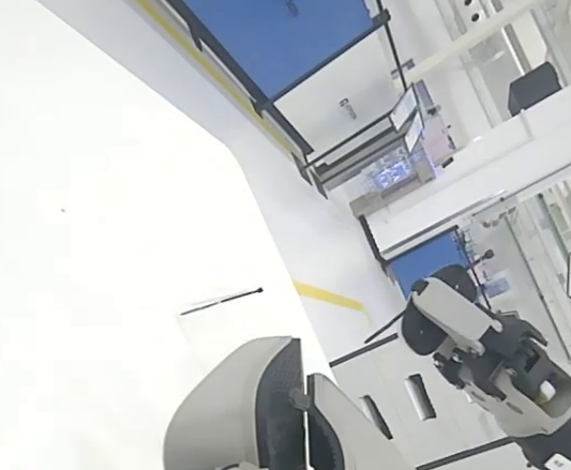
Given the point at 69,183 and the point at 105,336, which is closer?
the point at 105,336

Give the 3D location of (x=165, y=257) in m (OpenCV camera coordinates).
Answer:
(-0.110, 0.022, 0.459)

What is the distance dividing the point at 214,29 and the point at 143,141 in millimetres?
2405

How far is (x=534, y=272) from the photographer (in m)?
4.288

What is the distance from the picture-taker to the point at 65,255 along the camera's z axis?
0.341 metres

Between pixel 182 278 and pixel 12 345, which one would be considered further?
pixel 182 278

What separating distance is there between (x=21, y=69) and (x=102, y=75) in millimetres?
119

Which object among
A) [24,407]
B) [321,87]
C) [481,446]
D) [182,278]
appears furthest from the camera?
[321,87]

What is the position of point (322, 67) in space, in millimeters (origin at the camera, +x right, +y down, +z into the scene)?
(222, -911, 3153)

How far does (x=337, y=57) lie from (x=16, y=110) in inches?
118.69

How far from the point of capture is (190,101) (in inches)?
97.14

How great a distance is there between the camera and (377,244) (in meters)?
3.941

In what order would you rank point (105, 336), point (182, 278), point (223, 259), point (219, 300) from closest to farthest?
point (105, 336), point (182, 278), point (219, 300), point (223, 259)

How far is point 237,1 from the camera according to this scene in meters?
2.677

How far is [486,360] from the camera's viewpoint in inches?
10.14

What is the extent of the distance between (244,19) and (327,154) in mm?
1183

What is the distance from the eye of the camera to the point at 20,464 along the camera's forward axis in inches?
8.64

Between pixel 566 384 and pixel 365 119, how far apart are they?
3.630m

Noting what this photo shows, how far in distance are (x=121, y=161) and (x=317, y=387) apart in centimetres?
40.9

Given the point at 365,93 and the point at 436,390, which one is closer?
the point at 436,390

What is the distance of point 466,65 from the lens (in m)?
4.333

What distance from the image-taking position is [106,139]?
18.76 inches

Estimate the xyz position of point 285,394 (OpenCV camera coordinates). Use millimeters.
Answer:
(0, 38, 111)
